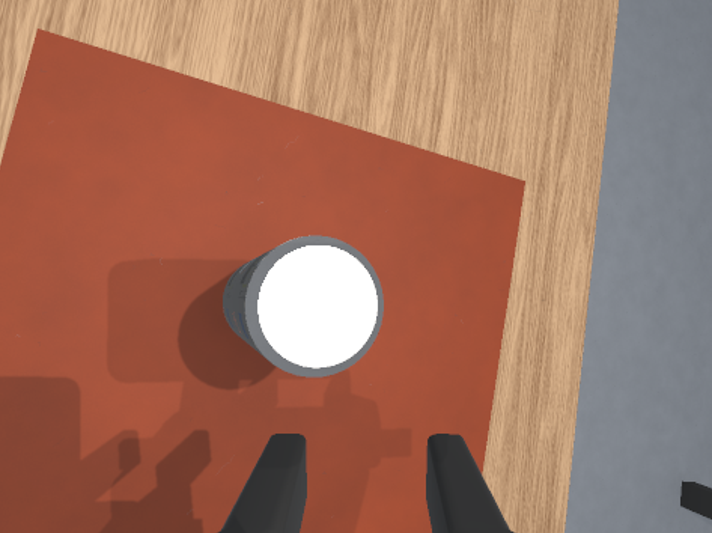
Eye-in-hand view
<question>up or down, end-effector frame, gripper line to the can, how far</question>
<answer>up by 1.1 cm</answer>
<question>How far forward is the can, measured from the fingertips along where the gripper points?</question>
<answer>approximately 9.0 cm</answer>
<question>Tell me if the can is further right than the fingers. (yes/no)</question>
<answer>no</answer>
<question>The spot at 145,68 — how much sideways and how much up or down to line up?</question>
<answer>left by 12.8 cm / up by 12.2 cm</answer>
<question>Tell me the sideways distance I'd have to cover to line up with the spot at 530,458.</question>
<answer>right by 11.8 cm</answer>
